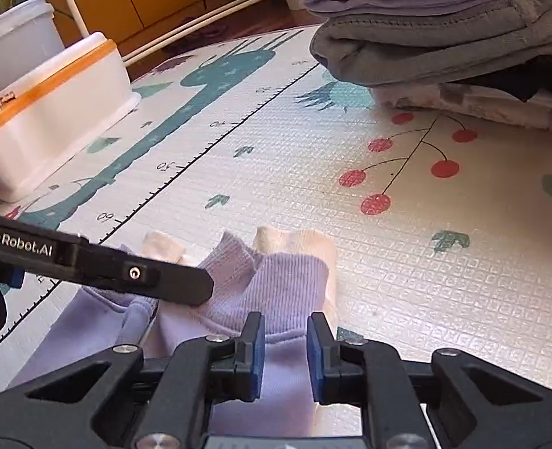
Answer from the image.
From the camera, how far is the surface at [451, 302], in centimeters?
The surface at [451, 302] sits about 22.4 cm away.
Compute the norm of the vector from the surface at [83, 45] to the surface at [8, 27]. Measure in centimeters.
About 31.8 cm apart.
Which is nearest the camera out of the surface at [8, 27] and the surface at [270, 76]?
The surface at [270, 76].
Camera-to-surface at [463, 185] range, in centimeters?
The depth is 29.7 cm.
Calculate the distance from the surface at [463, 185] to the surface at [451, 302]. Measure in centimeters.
My estimate is 11.2 cm.
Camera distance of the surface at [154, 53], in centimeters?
The camera is 126.7 cm from the surface at [154, 53].
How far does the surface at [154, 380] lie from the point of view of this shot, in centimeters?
Roughly 8.4 cm from the viewpoint.
